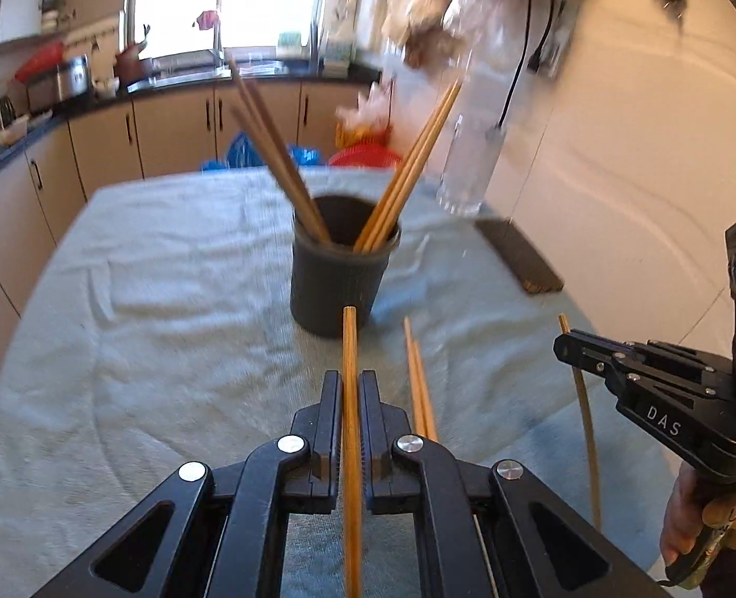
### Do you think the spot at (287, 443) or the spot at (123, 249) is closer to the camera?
The spot at (287, 443)

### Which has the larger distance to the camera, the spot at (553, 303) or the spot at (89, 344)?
The spot at (553, 303)

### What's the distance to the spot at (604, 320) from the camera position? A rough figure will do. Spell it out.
Four hundred fifty-eight millimetres

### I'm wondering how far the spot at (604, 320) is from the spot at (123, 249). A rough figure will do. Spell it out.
Seven hundred forty-three millimetres

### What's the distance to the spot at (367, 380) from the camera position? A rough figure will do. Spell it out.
One hundred twelve millimetres

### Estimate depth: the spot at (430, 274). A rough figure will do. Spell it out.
Three hundred seventy millimetres

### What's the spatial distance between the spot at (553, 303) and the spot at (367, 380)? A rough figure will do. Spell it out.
Three hundred sixty-six millimetres

